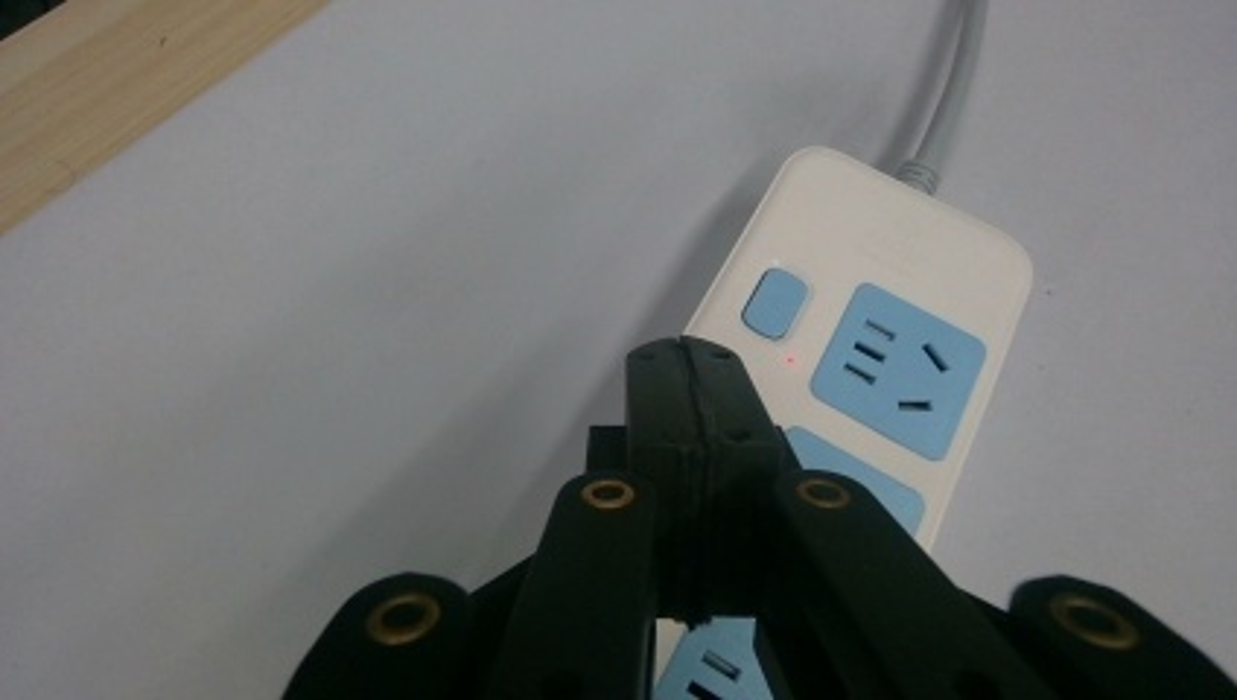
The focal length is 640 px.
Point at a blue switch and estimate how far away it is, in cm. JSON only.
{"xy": [777, 301], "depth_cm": 15.4}
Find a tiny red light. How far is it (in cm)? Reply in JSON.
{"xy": [789, 360], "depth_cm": 14.9}
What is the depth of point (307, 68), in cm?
20.9
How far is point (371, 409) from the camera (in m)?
0.172
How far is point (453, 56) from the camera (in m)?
0.212
